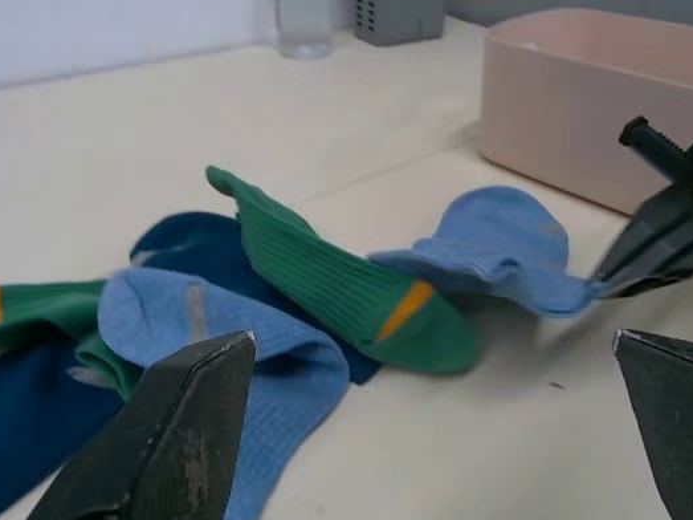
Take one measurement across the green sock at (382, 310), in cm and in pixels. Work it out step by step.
Actual size: about 13.5 cm
Opposite edges: (243, 233), (473, 361)
Apparent size = sqrt((473 - 243)^2 + (361 - 233)^2) = 263 px
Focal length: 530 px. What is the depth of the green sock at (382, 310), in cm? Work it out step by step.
Distance = focal length * actual size / apparent size = 530 * 13.5 / 263 = 27.2 cm
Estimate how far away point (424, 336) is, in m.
0.25
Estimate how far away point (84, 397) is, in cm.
23.5
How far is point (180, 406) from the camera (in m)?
0.07
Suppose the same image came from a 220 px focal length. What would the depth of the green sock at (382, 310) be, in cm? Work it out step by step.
Distance = focal length * actual size / apparent size = 220 * 13.5 / 263 = 11.3 cm
